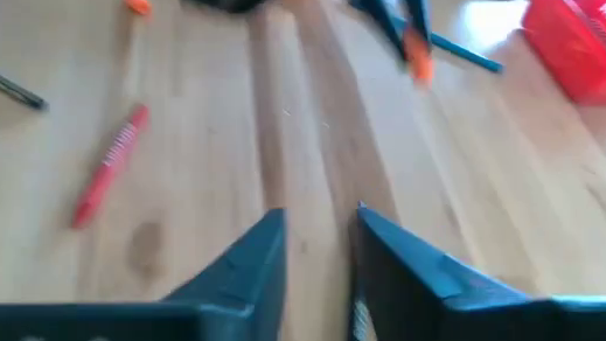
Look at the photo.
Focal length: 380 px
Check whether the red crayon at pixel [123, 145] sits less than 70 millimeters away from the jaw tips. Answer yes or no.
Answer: No
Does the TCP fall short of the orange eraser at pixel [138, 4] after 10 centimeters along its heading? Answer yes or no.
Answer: Yes
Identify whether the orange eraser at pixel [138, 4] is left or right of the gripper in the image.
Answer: Easy: left.
